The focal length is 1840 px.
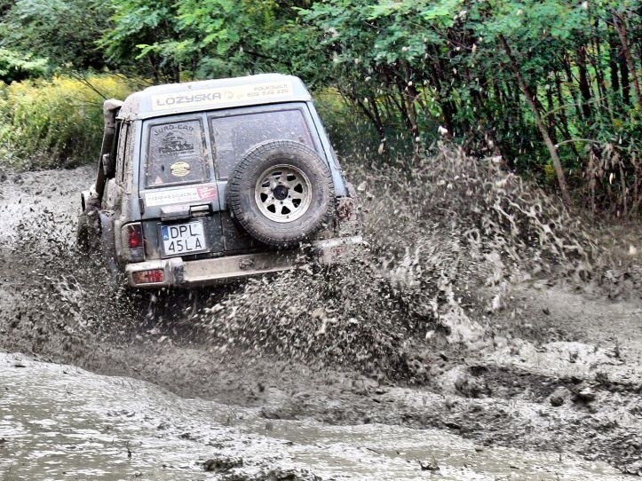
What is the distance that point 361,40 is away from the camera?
778 inches

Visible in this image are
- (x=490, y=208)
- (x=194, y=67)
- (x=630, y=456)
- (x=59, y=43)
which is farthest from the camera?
(x=59, y=43)

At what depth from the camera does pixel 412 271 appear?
14.9 m

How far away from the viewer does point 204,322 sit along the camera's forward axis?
13.5 meters

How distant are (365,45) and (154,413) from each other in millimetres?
9996

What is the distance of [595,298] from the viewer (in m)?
14.8

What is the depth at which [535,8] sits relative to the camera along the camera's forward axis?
53.8 ft

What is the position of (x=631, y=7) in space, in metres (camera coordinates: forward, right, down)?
(16.15, 2.73, -2.05)

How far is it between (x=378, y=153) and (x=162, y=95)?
905cm

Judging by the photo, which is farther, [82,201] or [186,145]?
[82,201]

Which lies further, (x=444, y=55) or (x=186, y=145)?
(x=444, y=55)

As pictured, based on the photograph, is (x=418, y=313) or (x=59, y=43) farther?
(x=59, y=43)

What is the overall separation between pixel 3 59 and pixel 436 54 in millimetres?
18781

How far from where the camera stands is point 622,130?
17616 millimetres

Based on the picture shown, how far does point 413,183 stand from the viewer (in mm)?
20309

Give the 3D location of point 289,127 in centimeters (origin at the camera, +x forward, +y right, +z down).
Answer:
(1382, -23, -85)

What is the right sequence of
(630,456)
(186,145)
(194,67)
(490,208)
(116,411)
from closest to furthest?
1. (630,456)
2. (116,411)
3. (186,145)
4. (490,208)
5. (194,67)

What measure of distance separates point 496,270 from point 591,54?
3631mm

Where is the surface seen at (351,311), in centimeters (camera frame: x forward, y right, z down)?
(1284, 21, 49)

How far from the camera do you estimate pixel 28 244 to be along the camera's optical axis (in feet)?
66.8

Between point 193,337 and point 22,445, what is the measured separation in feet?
14.3

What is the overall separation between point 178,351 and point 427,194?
597cm

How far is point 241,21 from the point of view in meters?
21.7
